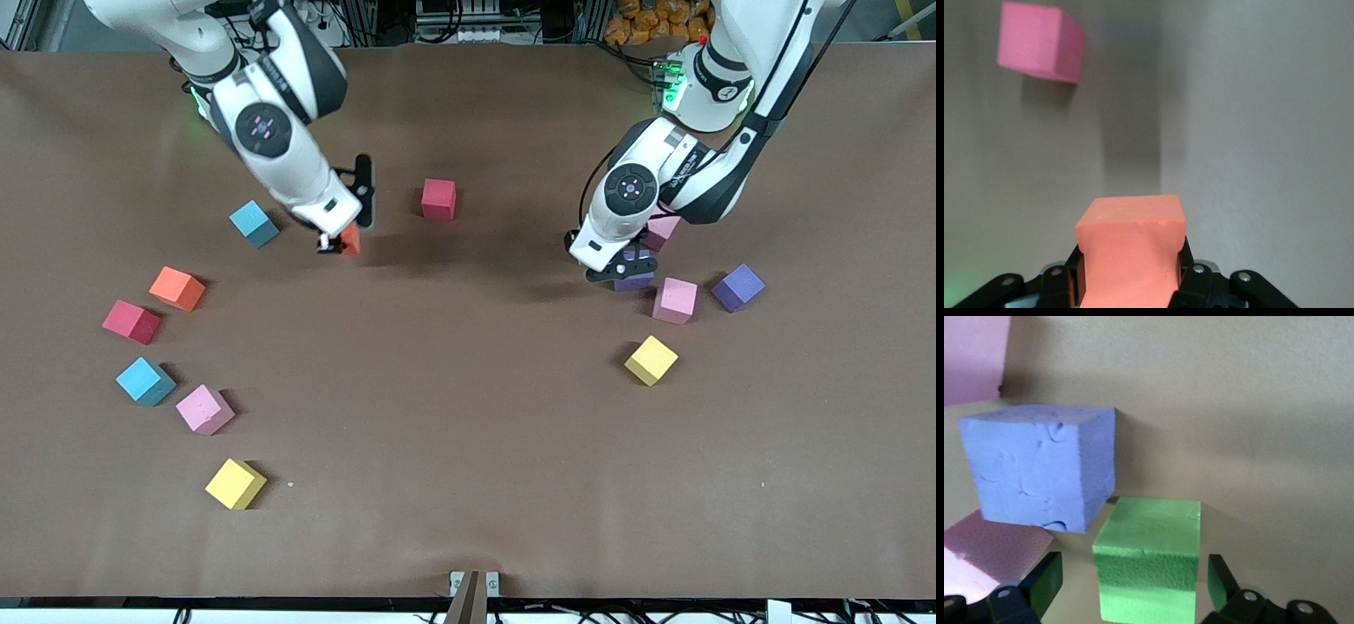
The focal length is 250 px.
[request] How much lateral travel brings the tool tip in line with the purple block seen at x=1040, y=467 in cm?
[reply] left: 4.4
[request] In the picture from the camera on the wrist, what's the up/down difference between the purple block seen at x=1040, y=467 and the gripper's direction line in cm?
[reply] up: 6.8
